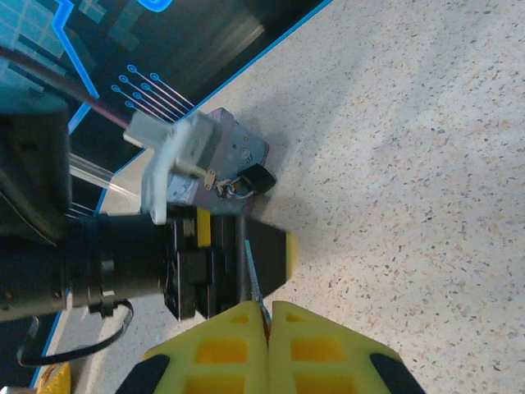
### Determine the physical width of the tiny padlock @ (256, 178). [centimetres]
roughly 3.4 centimetres

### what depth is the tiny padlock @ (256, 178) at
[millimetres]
roughly 339 millimetres

